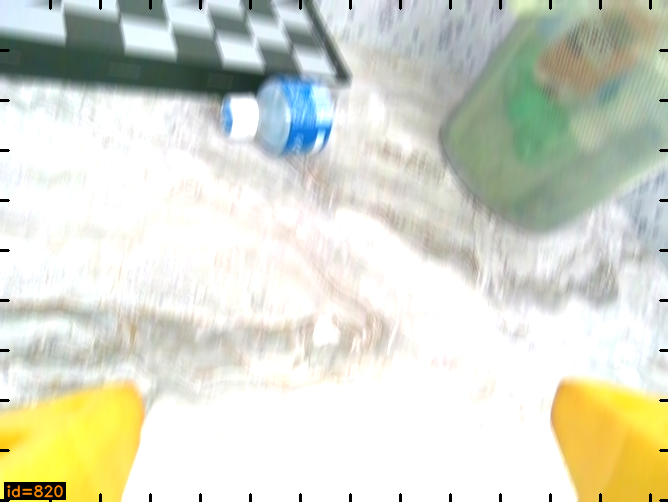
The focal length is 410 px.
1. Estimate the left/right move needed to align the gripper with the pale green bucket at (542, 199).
22.0 centimetres right
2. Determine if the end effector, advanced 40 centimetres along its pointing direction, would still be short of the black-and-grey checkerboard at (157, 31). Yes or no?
no
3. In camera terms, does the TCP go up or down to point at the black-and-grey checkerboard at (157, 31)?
up
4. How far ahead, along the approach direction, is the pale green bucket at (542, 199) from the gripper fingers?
around 36.5 centimetres
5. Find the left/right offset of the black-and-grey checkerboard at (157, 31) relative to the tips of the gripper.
16.1 centimetres left
